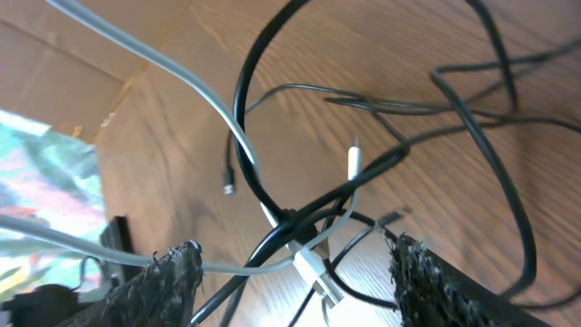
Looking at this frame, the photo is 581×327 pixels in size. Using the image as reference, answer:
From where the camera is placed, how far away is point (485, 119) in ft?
0.898

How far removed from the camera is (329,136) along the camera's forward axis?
36.8 cm

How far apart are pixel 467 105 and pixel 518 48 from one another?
6.8 cm

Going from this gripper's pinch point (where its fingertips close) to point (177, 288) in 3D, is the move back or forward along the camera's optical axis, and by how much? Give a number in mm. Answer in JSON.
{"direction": "back", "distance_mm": 19}

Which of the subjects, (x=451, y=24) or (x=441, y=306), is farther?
(x=451, y=24)

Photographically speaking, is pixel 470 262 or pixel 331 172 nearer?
pixel 470 262

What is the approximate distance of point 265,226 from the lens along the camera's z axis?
0.383 meters

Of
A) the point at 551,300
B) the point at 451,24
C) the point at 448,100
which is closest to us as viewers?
the point at 551,300

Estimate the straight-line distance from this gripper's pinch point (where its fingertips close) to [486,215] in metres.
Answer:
0.231

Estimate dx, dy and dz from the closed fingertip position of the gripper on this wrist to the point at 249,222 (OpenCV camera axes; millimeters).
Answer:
(-52, 48, 308)

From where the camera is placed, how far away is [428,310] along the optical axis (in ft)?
0.228

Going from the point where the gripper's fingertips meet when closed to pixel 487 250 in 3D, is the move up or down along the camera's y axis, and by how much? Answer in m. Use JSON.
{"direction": "down", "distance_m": 0.039}

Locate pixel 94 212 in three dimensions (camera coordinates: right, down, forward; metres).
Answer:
(-0.660, 0.171, 1.001)

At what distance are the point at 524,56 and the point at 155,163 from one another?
0.593 m

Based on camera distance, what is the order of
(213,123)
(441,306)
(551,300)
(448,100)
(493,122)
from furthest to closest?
(213,123) → (448,100) → (493,122) → (551,300) → (441,306)

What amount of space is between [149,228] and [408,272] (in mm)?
546

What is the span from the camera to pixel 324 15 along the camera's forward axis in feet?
1.443

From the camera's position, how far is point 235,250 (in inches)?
15.82

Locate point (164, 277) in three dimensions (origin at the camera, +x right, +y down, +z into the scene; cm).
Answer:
(-3.0, 2.8, 7.1)

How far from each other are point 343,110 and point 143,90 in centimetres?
57.7

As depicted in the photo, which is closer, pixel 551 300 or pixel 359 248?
pixel 551 300

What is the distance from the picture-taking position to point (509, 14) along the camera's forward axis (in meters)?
0.289

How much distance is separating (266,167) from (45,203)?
2.842 ft

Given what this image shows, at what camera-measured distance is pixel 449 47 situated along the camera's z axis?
31.4 cm

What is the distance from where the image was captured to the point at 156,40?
29.76 inches

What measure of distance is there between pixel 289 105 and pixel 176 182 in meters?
0.257

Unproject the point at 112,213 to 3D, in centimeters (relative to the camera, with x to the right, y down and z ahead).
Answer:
(-38.2, 11.3, 63.7)
